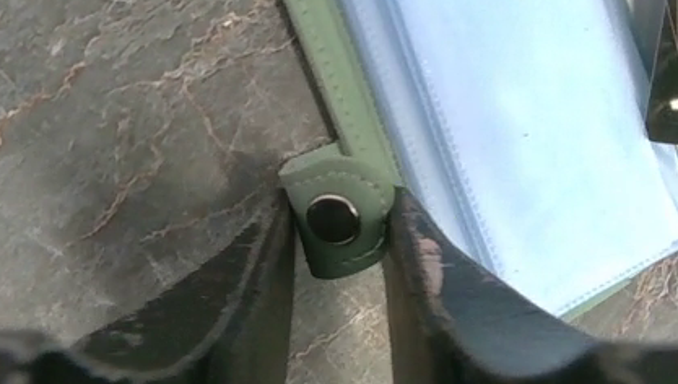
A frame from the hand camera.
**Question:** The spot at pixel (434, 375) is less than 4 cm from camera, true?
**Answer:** no

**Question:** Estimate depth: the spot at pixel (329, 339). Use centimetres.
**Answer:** About 16.1 cm.

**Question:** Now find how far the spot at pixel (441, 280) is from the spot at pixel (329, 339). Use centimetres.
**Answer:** Looks like 7.1 cm.

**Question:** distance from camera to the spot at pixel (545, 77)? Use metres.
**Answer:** 0.164 m or so.

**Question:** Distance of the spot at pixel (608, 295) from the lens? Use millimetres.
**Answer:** About 174 mm from the camera.

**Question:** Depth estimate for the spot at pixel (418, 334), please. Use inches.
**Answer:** I'd estimate 3.2 in.

